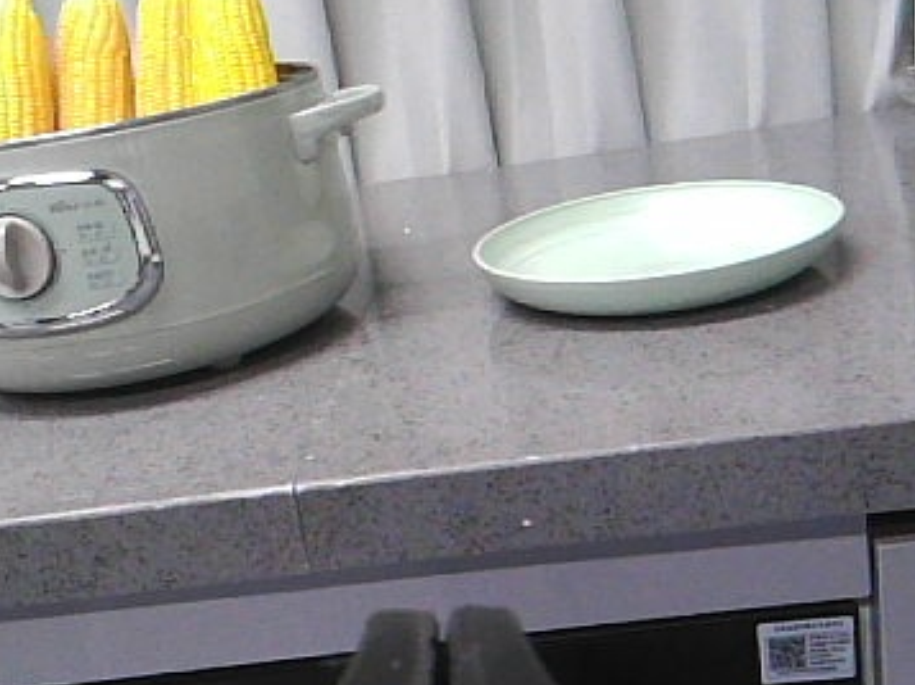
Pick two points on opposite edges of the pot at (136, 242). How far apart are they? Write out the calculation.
Actual size ≈ 12.4 cm
Opposite edges: (117, 123), (159, 376)
Size in the image = √((159 - 117)² + (376 - 123)²) = 256 px
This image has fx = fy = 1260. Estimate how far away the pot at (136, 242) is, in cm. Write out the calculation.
Depth = focal length · actual size / size in the image = 1260 · 12.4 / 256 = 61.0 cm
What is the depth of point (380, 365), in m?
0.63
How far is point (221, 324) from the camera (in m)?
0.63
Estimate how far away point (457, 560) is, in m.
0.53
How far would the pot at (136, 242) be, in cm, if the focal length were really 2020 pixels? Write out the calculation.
Depth = focal length · actual size / size in the image = 2020 · 12.4 / 256 = 97.8 cm
